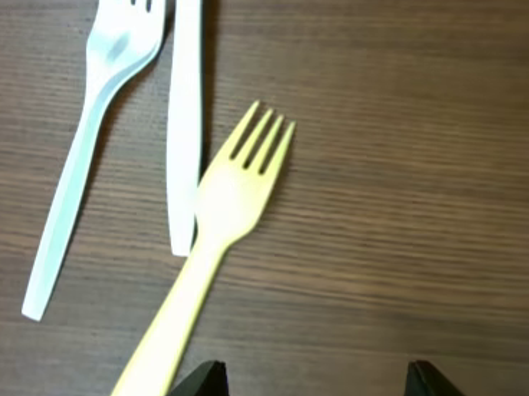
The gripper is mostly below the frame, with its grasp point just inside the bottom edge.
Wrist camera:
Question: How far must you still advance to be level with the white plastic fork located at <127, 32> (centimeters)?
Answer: 12.1 cm

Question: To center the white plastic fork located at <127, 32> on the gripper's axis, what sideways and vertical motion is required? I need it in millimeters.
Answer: left: 74 mm, up: 58 mm

